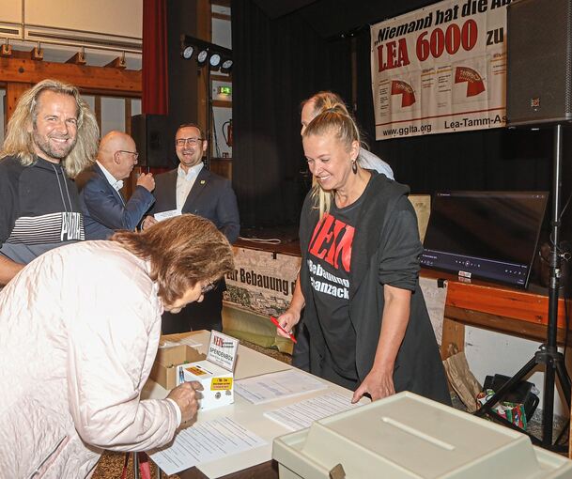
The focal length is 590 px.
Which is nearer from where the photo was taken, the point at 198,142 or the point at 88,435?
the point at 88,435

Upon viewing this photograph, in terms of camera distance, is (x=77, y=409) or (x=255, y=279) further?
(x=255, y=279)

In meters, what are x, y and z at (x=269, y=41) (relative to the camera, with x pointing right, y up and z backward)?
(-0.20, 2.30, -6.83)

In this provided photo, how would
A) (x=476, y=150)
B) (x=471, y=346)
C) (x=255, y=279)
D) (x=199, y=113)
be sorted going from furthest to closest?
1. (x=199, y=113)
2. (x=476, y=150)
3. (x=255, y=279)
4. (x=471, y=346)

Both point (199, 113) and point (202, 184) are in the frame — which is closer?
point (202, 184)

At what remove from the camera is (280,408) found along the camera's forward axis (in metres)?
1.51

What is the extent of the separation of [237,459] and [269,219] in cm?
583

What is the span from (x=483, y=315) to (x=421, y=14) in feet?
11.2

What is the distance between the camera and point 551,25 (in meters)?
2.37

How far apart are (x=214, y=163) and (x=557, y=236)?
17.7 ft

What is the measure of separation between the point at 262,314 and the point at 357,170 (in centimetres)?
282

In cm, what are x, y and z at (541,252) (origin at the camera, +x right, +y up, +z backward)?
(130, -6, -298)

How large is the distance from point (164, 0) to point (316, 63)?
1.87 m

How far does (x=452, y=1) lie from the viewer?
5102 mm

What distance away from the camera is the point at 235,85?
268 inches

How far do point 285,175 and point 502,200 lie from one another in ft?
13.3

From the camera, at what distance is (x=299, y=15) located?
6.84 metres

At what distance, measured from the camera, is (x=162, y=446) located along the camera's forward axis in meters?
1.27

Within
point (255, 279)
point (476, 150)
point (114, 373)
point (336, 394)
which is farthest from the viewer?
point (476, 150)

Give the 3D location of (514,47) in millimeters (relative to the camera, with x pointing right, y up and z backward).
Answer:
(1003, 844, -2580)

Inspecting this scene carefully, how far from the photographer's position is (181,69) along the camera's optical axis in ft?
19.1

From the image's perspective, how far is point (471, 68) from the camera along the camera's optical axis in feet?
16.4

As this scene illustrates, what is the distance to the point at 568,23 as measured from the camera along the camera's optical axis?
230 centimetres
